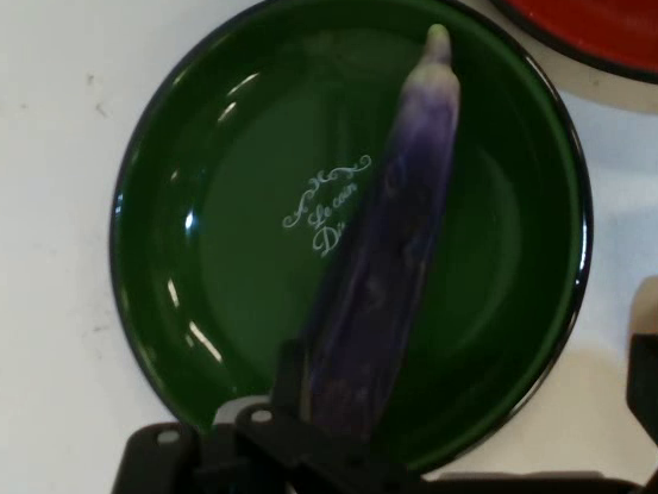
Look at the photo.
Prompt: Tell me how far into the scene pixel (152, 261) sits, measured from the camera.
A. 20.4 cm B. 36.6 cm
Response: B.

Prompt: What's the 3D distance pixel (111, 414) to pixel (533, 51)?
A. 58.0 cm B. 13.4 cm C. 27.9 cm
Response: C.

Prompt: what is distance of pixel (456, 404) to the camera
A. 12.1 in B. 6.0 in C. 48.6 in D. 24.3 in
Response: A.

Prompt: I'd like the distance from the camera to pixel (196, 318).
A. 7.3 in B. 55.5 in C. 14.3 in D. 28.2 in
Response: C.

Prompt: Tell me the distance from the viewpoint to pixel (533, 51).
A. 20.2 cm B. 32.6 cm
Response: B.

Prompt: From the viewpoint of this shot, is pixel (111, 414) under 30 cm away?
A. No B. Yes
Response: A.

